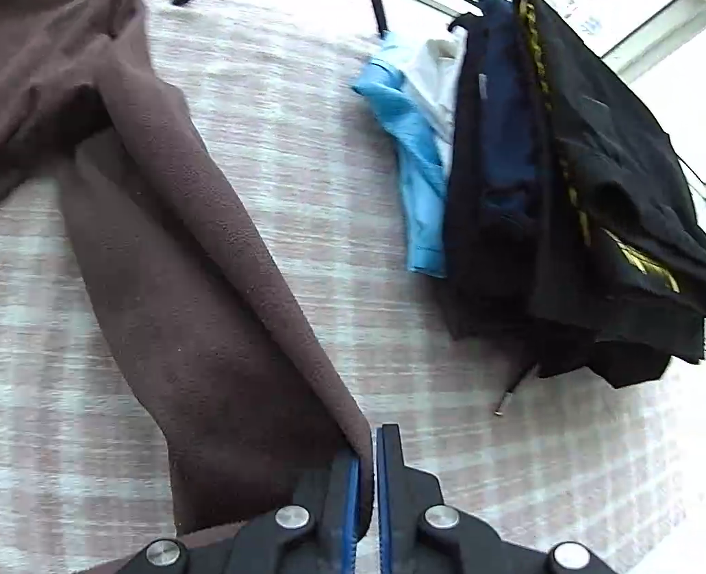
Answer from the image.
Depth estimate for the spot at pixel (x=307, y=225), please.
26 cm
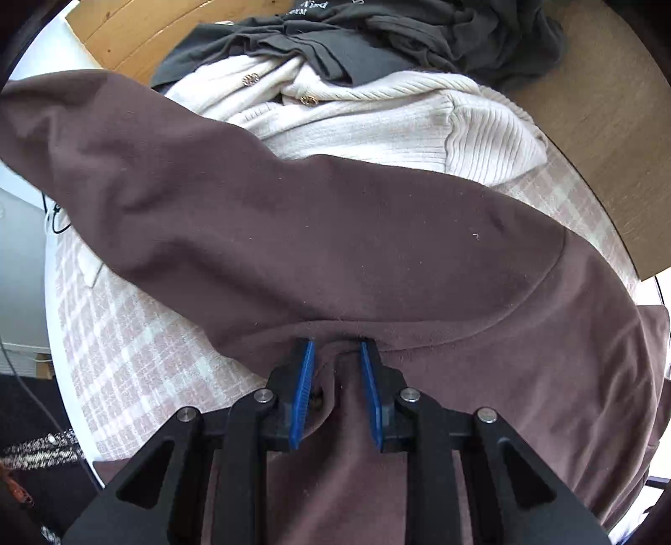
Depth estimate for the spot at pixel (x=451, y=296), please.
12 cm
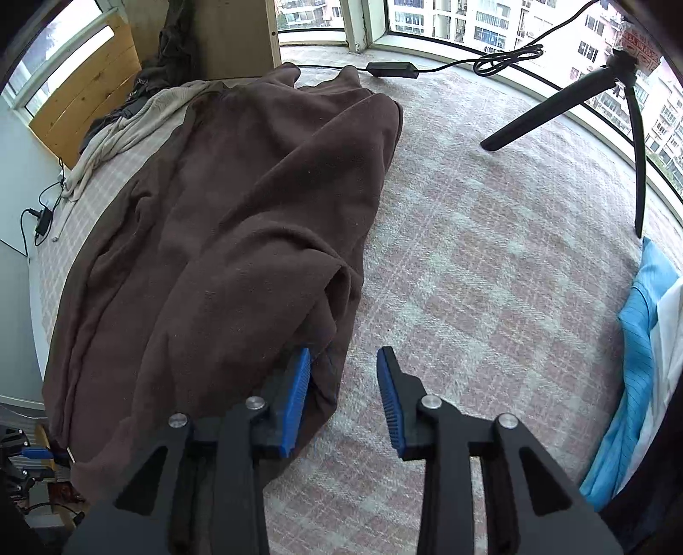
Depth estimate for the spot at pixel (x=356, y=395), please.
15 cm
